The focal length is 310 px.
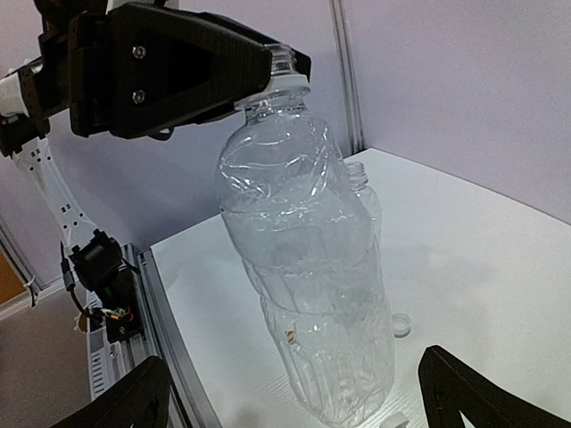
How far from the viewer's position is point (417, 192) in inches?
24.65

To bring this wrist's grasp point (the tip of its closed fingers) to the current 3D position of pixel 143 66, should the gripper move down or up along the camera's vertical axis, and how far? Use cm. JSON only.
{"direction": "up", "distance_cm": 11.9}

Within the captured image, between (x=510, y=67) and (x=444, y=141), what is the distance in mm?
256

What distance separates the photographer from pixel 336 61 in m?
0.800

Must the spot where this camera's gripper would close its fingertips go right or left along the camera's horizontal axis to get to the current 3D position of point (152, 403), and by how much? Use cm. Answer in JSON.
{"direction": "left", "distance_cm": 4.1}

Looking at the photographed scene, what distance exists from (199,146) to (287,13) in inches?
16.25

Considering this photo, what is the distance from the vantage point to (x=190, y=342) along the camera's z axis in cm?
42.5

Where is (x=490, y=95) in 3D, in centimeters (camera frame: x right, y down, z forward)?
(42.8, -24.1, 48.8)

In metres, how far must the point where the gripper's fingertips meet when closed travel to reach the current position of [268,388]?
0.292

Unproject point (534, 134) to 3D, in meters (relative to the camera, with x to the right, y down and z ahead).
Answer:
(0.495, -0.156, 0.436)

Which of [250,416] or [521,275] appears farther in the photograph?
[521,275]

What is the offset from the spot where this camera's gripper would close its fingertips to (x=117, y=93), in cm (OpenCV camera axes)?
(-8.0, -11.0, 3.3)

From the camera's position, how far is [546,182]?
0.453m

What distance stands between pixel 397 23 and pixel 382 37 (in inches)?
2.62

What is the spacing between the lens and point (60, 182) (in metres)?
0.399

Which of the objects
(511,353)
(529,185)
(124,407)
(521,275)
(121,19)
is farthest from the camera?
(529,185)

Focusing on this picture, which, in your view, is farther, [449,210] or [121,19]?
[449,210]

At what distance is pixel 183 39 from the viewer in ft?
0.364

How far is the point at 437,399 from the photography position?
0.242 ft

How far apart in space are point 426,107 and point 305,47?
0.351m

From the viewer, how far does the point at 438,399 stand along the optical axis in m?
0.073

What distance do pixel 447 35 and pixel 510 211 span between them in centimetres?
38.3

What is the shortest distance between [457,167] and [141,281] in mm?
753

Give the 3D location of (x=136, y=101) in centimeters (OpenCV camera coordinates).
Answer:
(-6.6, -5.3, 12.6)

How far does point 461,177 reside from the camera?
648 millimetres

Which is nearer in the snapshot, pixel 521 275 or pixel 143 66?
pixel 143 66

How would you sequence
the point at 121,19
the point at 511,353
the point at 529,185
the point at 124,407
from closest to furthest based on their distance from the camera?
the point at 124,407 → the point at 121,19 → the point at 511,353 → the point at 529,185
